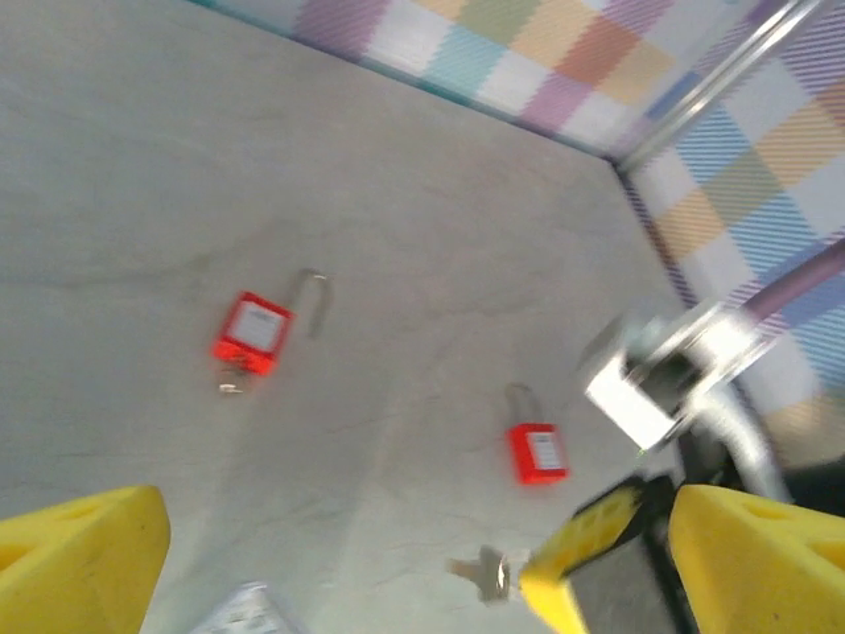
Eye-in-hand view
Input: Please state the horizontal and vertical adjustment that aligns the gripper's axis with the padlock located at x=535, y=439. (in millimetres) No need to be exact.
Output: 97 millimetres right, 198 millimetres down
